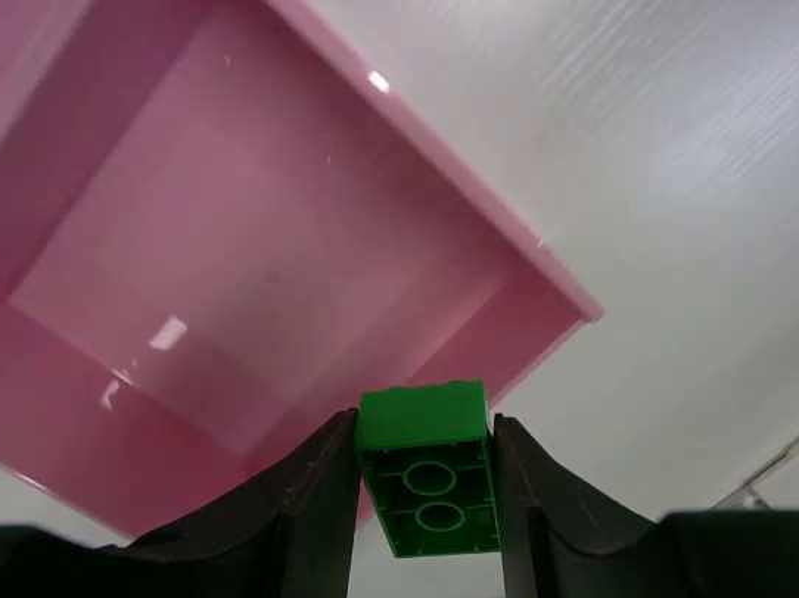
is the largest pink tray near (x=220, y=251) more right than the gripper fingers
Write 1 for yes and 0 for no.
0
Would the gripper still be short of the largest pink tray after advancing 60 millimeters in the direction it points? Write 1 for yes and 0 for no.
1
What's the depth to the small green brick? No need to be exact. Use a full sentence.
The picture puts the small green brick at a depth of 135 millimeters.
